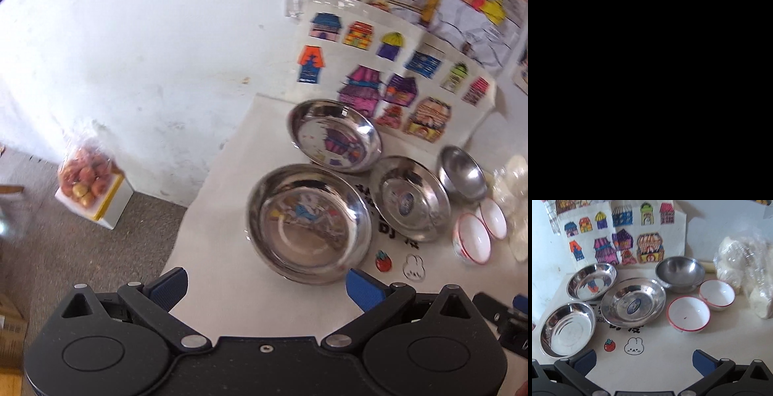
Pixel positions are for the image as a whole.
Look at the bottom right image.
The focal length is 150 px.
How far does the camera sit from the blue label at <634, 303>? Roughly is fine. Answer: 37 cm
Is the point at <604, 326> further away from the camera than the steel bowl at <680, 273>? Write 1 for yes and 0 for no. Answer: 0
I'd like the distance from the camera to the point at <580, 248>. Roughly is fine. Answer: 43 cm
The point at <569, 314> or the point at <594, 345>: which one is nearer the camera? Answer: the point at <594, 345>
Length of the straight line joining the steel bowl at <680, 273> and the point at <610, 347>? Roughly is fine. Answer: 25 cm
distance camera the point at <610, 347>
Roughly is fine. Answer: 28 cm
